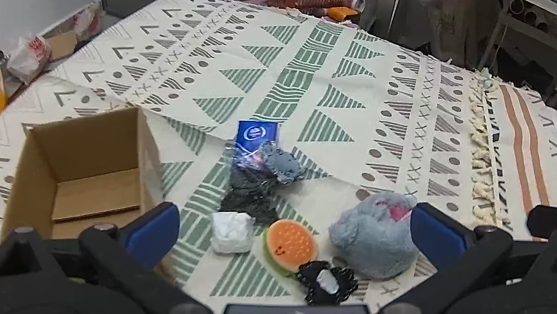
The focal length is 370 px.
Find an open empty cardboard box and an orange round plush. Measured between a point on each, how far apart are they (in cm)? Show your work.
Open empty cardboard box: at (89, 169), depth ≈ 41.8 cm
Orange round plush: at (291, 246), depth ≈ 34.8 cm
Difference across the image ≈ 26.9 cm
Depth difference = 41.8 - 34.8 = 7.0 cm
Distance = √(difference across the image² + depth difference²) = √(26.9² + 7.0²) = 27.8 cm
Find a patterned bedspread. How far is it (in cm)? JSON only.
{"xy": [350, 66], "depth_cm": 64.2}
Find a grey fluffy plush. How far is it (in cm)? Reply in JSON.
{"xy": [374, 236], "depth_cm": 33.7}
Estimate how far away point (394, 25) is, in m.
1.086
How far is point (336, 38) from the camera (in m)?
0.727
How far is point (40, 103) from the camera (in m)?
0.508
